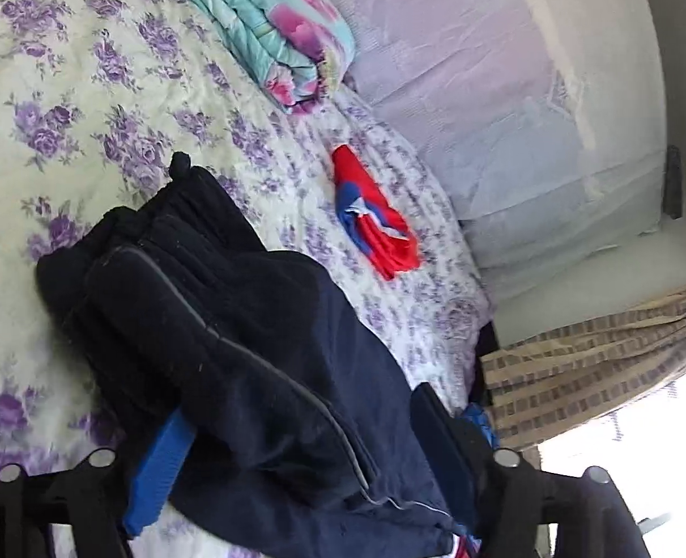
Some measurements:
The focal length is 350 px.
estimated depth of the spot at pixel (184, 250): 142 mm
the spot at pixel (310, 245) depth (from camera): 419 mm
camera depth of the spot at pixel (476, 108): 831 mm
closer to viewer the spot at pixel (82, 528) vs the spot at pixel (387, 338): the spot at pixel (82, 528)
farther item, the spot at pixel (205, 481) vs the spot at pixel (434, 435): the spot at pixel (205, 481)
direct distance the spot at pixel (184, 250)–the spot at pixel (310, 245): 280 mm
straight-line distance the spot at pixel (387, 338) to the spot at pixel (434, 435): 470 mm
